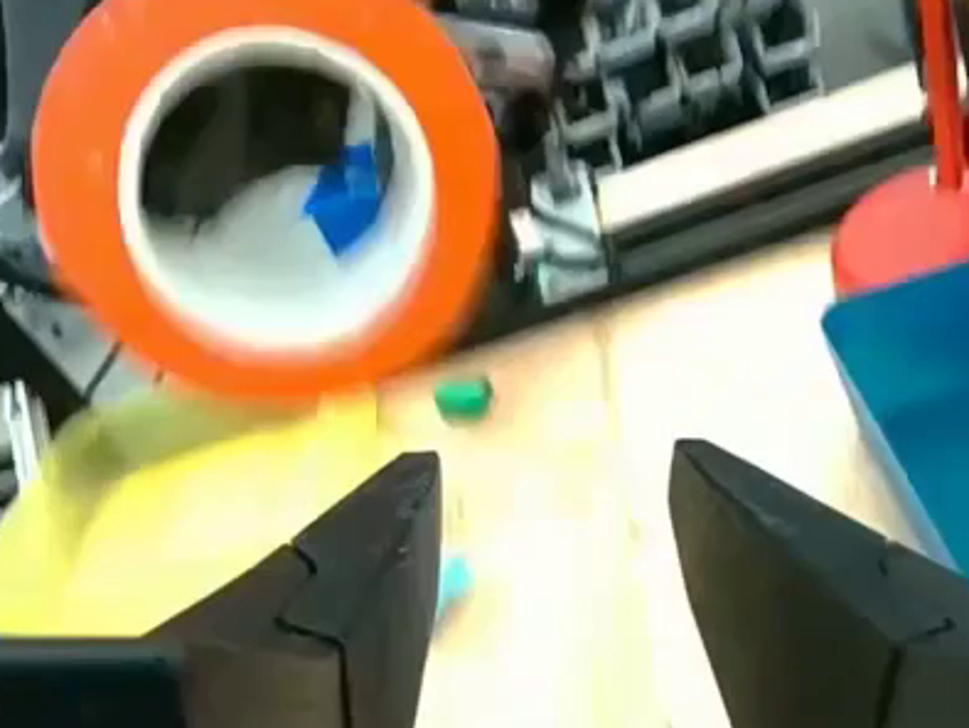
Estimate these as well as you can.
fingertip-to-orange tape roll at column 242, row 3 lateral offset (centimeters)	left by 4
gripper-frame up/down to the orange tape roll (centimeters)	up by 6
